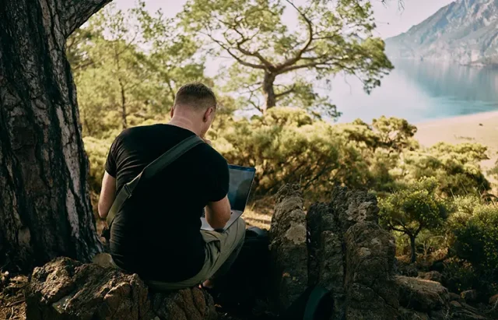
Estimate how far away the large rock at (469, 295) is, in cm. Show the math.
Edges: (459, 295), (477, 295)
Physical size ≈ 13.0 cm
Size in the image = 477 - 459 = 18 px
Focal length ≈ 460 px
Depth = focal length × physical size / size in the image = 460 × 13.0 / 18 = 332.2 cm
